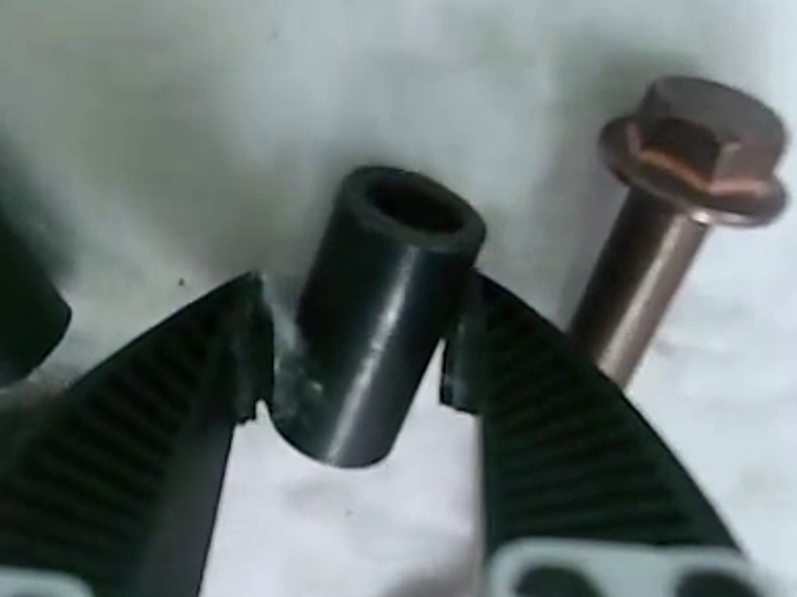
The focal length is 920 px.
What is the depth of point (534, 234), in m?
0.127
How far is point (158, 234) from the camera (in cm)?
12.7
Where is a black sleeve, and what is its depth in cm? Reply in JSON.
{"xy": [385, 295], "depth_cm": 11.6}
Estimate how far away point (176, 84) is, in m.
0.118
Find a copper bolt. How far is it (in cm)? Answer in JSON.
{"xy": [675, 195], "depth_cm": 11.1}
